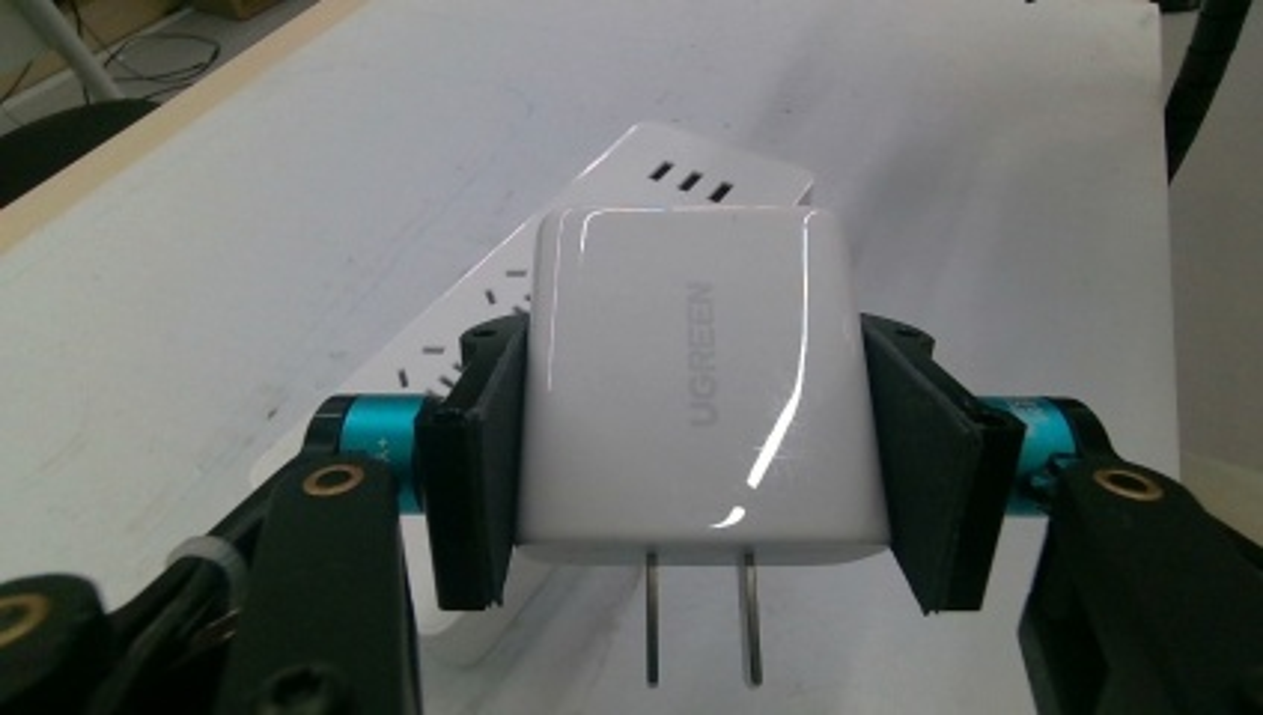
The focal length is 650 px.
Q1. Suppose one were moved onto the camera's line of sight to the other, both keeping their distances. Which of the white power strip or the glossy white square wall charger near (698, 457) would do the blocking?
A1. The glossy white square wall charger

Q2. Working up from the photo's lower edge, would the white power strip be met sooner than the glossy white square wall charger?
A2. No

Q3. Using the usual image convention with the origin at the top-left corner, which has a smaller row index: the white power strip or the glossy white square wall charger?
A3. The white power strip

